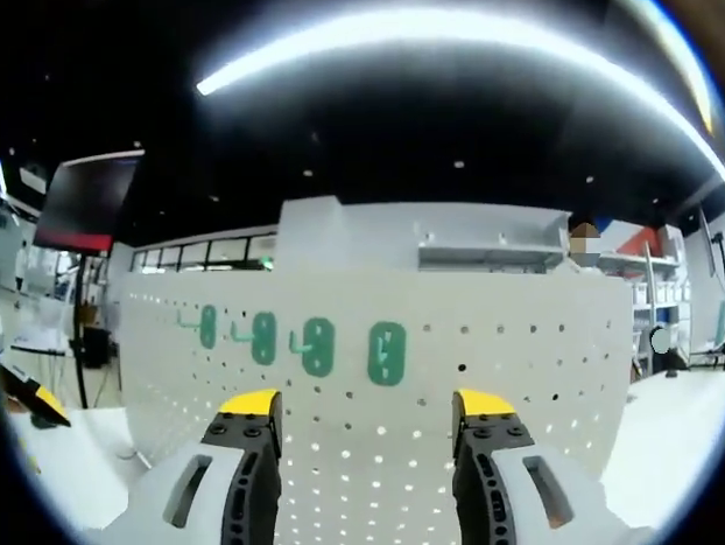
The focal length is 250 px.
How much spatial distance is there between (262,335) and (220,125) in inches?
100.38

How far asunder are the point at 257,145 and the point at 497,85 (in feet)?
7.424

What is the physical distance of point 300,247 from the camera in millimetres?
2872

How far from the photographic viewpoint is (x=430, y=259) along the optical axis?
233.9 cm

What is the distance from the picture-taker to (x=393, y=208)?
2.852m

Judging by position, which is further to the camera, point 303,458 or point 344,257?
point 344,257

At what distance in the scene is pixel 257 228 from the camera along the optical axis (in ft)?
12.194

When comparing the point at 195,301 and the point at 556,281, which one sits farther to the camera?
the point at 195,301

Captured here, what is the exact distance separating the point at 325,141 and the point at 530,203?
2.446 metres

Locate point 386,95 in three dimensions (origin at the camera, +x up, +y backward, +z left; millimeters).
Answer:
(1397, -1575, -180)

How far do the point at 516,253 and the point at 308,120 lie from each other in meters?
2.280

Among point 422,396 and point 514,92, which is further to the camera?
point 514,92

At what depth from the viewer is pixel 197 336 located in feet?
0.705

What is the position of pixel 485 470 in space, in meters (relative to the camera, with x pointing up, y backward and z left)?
(-0.056, -0.046, -0.035)

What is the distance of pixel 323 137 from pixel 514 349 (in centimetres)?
237.7

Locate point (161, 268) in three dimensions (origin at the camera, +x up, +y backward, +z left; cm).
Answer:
(11.3, -417.0, 448.9)

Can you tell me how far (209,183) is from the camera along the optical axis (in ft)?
8.679

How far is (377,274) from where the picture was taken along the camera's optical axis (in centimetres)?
17.6

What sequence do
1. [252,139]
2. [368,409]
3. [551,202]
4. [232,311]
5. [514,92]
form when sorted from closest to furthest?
[368,409], [232,311], [514,92], [252,139], [551,202]

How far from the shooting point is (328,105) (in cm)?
171.0

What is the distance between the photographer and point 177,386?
0.213 m

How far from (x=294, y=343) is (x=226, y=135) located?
2632mm

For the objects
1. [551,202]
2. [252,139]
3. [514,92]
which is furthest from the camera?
[551,202]
